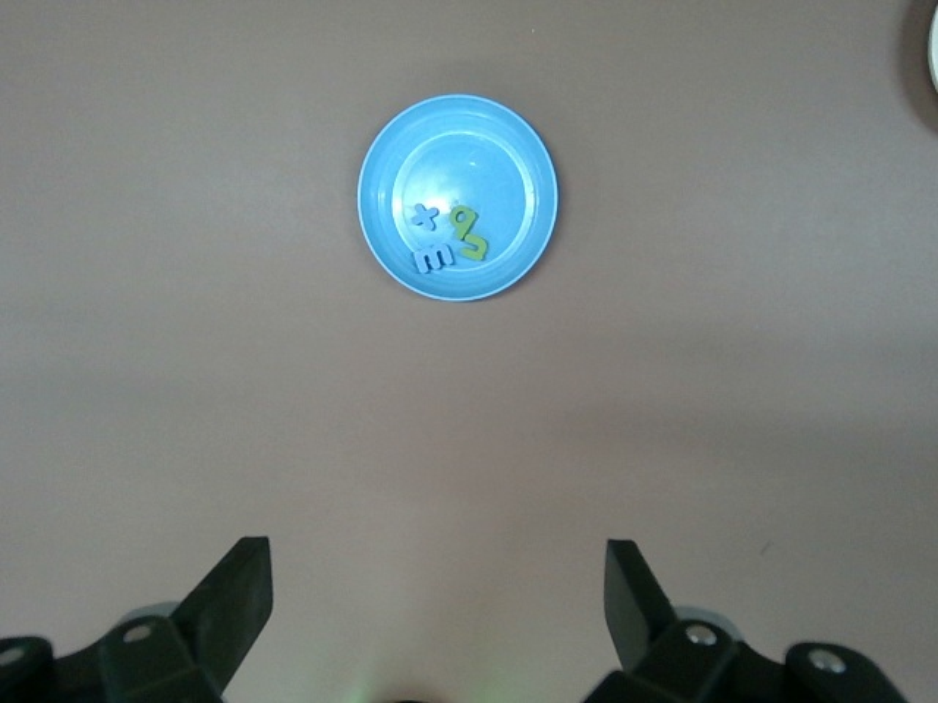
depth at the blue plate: 57.6 cm
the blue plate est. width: 19.9 cm
